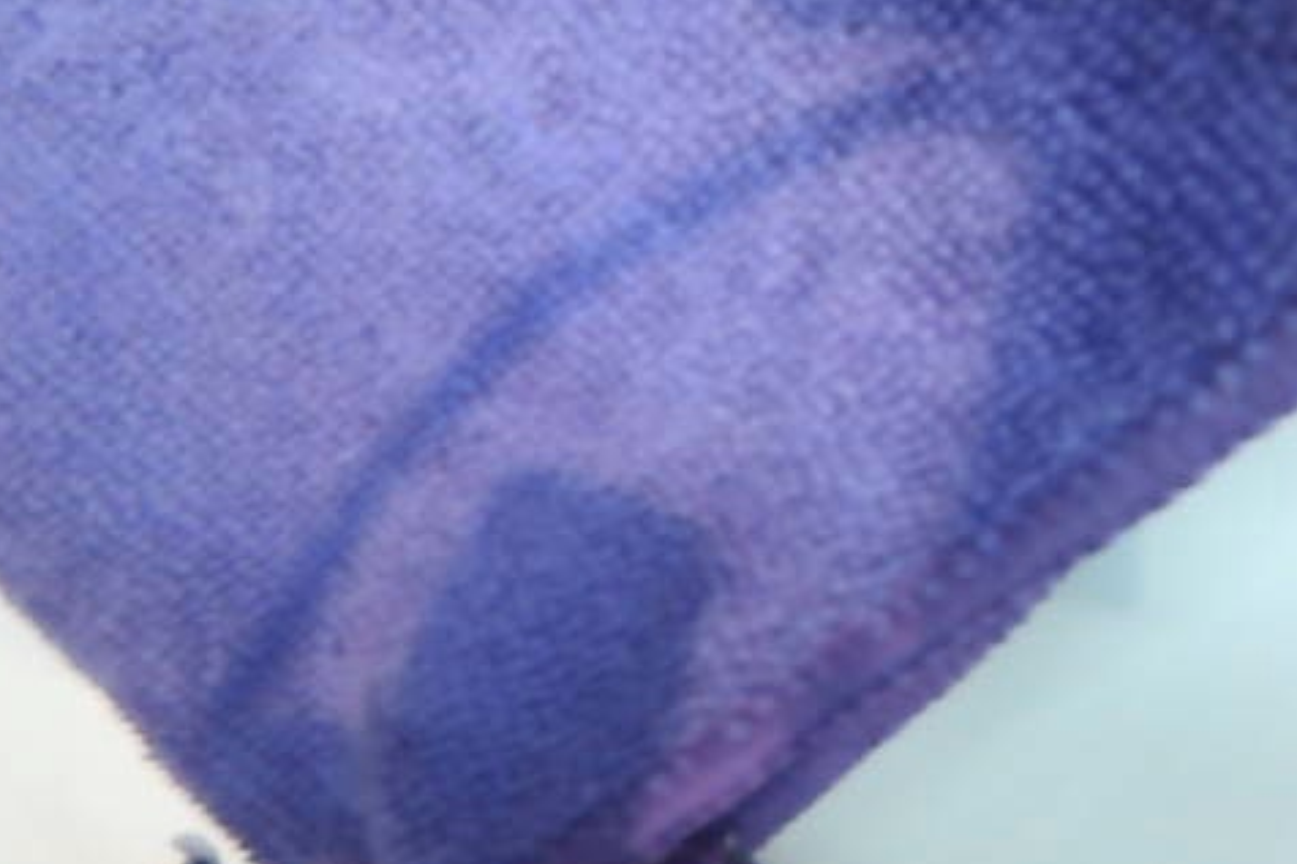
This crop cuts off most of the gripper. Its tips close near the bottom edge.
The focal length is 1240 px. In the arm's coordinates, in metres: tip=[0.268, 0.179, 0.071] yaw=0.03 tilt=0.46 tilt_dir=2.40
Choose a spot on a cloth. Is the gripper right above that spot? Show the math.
Cloth: pixel (527, 257)
Where the gripper would land: (597, 703)
Gap right in the picture: about -0.010 m
Gap up in the picture: about 0.042 m
Picture right, in the arm's axes = (cos(yaw), sin(yaw)) = (cos(0.03), sin(0.03)) = (1.000, 0.030)
Picture up, in the arm's axes = (-sin(yaw), cos(yaw)) = (-0.030, 1.000)
Move = gap right * picture right + gap up * picture up = -0.010 * (1.000, 0.030) + 0.042 * (-0.030, 1.000) = (-0.011, 0.042) m
New position = tip + move = (0.268, 0.179) + (-0.011, 0.042) = (0.257, 0.221) m
Distance to move = sqrt((-0.011)^2 + 0.042^2) = 0.043 m
Lined up (within 0.02 m)? 0.043 >= 0.02, so no
